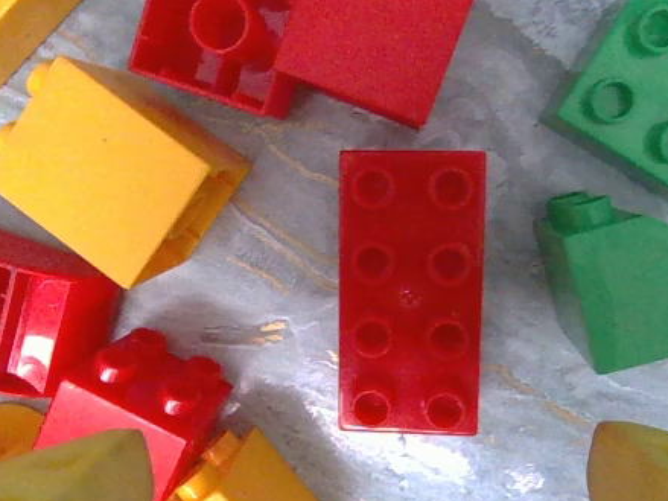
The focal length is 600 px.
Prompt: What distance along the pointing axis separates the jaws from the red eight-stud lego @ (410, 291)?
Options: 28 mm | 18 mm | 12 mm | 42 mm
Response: 42 mm

